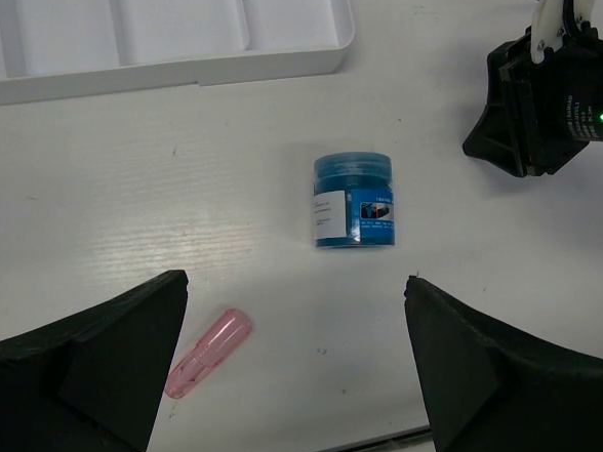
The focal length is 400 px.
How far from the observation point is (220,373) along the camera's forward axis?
331 mm

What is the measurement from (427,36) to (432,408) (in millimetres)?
376

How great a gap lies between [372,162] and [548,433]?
26.3 cm

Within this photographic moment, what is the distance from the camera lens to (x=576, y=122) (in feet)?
0.856

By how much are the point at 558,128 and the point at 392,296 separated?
183 millimetres

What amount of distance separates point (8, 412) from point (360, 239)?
25.1cm

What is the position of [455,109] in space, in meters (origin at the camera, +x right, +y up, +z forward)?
(0.149, 0.113, 0.388)

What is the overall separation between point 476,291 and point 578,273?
0.113 m

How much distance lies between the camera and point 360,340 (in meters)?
0.350

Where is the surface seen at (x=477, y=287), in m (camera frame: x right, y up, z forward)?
(0.165, -0.058, 0.372)

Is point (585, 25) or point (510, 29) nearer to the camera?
point (585, 25)

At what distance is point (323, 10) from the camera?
376mm

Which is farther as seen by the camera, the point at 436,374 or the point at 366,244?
the point at 366,244

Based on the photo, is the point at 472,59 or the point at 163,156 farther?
the point at 472,59

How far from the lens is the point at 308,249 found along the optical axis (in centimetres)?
35.3

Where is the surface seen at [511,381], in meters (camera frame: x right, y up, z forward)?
(0.036, -0.027, 0.068)

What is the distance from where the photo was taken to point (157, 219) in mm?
337

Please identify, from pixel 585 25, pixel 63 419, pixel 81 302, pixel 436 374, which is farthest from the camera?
pixel 81 302

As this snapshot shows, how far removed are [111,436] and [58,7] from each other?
37.2 centimetres

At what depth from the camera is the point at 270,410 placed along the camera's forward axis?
1.094ft

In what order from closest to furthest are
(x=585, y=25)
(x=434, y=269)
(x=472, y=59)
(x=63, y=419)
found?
(x=63, y=419) → (x=585, y=25) → (x=434, y=269) → (x=472, y=59)

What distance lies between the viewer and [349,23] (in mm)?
346

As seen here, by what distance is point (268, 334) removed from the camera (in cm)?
34.0
